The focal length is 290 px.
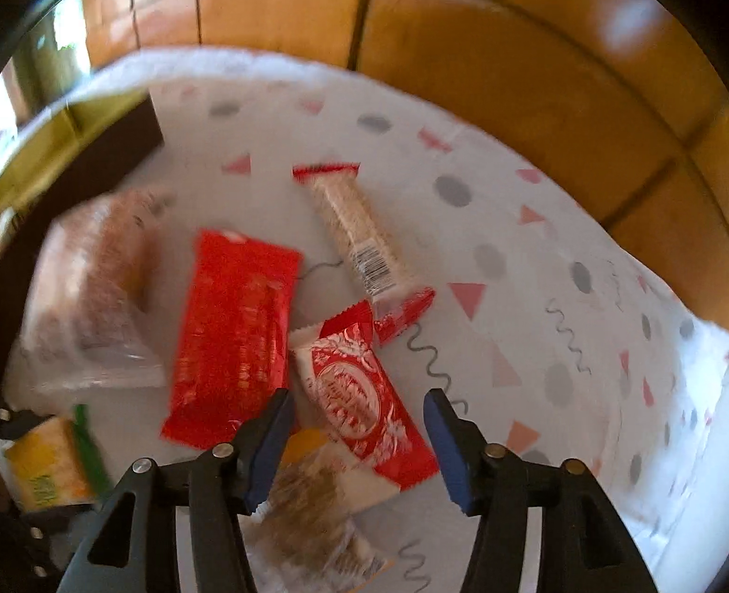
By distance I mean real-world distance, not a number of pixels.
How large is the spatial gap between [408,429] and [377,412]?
17 millimetres

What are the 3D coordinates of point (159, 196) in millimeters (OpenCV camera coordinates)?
(-147, -76, 161)

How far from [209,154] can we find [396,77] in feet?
0.809

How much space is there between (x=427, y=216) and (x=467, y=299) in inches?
2.53

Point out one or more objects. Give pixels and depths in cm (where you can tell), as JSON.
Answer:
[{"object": "flat red packet", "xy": [233, 337], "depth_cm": 11.9}, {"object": "small red-and-white wrapped snack", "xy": [360, 393], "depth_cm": 11.9}, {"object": "sesame bar", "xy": [360, 238], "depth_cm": 15.0}, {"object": "white patterned cloth", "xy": [529, 281], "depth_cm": 18.6}, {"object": "clear orange-edged pack", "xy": [313, 506]}, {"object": "bagged bun", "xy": [93, 290]}]

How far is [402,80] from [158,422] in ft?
1.317

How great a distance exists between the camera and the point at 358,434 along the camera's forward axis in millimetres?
114

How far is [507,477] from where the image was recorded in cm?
5.9

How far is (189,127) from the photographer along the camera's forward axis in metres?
0.197

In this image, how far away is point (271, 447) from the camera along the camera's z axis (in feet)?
0.263

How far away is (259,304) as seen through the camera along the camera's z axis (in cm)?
13.0

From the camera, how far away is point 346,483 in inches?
4.15

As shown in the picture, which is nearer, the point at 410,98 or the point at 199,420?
the point at 199,420

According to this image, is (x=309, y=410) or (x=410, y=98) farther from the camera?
(x=410, y=98)

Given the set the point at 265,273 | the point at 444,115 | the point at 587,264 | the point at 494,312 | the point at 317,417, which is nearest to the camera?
the point at 317,417

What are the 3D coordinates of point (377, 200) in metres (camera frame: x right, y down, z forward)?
(0.009, -0.065, 0.189)

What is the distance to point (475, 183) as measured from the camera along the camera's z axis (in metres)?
0.218

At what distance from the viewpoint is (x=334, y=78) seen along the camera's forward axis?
10.60 inches
